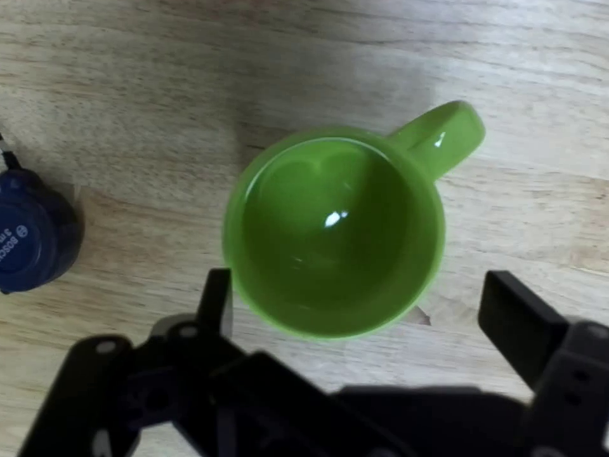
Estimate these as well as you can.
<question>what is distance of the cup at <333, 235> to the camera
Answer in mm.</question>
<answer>It's roughly 252 mm from the lens.</answer>
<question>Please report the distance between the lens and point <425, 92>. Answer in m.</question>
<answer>0.261 m, roughly.</answer>
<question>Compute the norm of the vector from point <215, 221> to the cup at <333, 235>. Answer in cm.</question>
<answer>Roughly 7.3 cm.</answer>
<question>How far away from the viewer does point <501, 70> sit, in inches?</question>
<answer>It's roughly 10.2 in from the lens.</answer>
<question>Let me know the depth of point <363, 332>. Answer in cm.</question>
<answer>It's about 18.9 cm away.</answer>
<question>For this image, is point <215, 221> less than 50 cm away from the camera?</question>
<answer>yep</answer>
